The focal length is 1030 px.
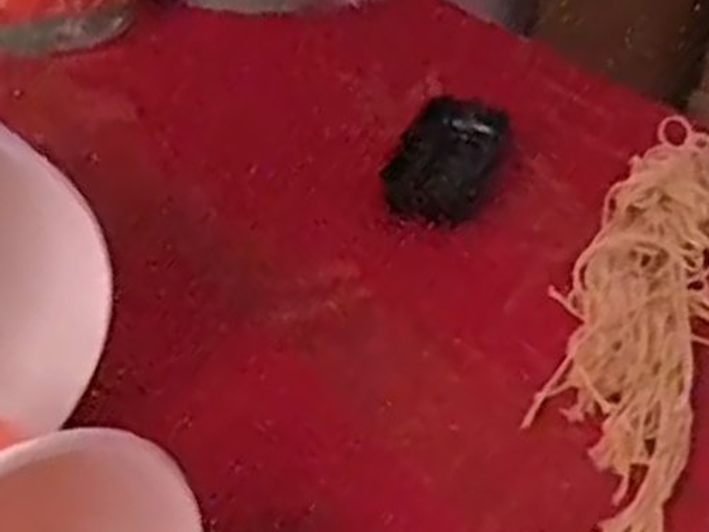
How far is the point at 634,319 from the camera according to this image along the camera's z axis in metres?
0.487

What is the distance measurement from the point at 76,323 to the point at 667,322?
0.889 feet

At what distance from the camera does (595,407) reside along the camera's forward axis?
17.92 inches

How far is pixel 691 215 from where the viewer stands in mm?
527

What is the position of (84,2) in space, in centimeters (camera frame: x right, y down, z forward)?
(-18.8, -18.4, 70.9)

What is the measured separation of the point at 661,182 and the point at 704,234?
3.5 centimetres

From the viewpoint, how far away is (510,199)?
600mm

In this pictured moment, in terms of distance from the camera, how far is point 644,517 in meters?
0.408

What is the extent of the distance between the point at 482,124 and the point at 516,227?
71mm

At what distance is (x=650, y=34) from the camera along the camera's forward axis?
0.921 metres

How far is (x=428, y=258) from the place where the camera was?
61.4cm

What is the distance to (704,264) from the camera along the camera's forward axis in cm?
51.9

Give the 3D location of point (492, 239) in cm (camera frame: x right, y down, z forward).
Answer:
(7.9, -1.6, 59.2)

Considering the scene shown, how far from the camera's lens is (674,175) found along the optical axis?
531 mm

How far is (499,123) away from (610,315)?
0.172m

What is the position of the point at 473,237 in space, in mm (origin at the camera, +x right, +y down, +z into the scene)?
(69, -17, 595)
